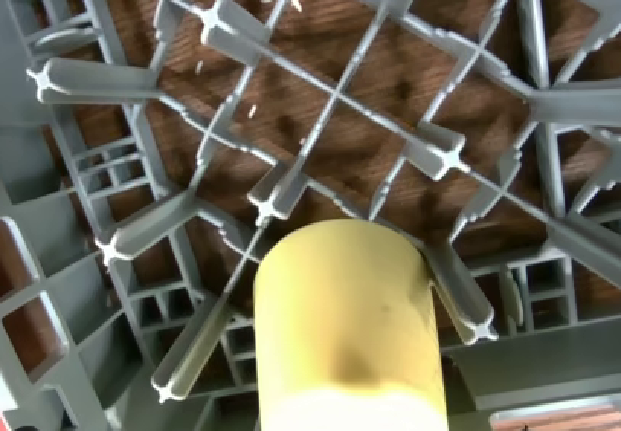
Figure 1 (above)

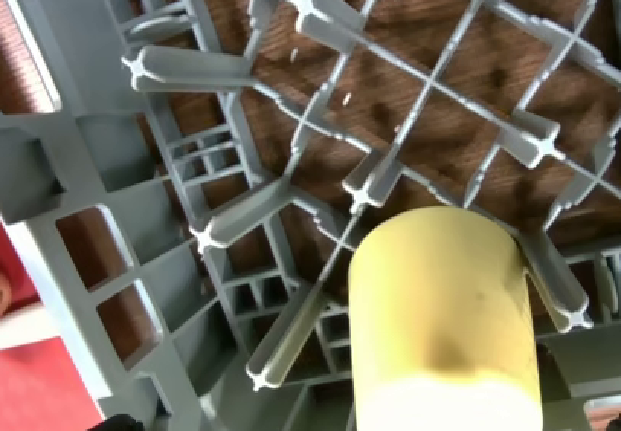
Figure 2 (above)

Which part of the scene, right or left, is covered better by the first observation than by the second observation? right
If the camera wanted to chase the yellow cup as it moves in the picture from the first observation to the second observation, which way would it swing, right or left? right
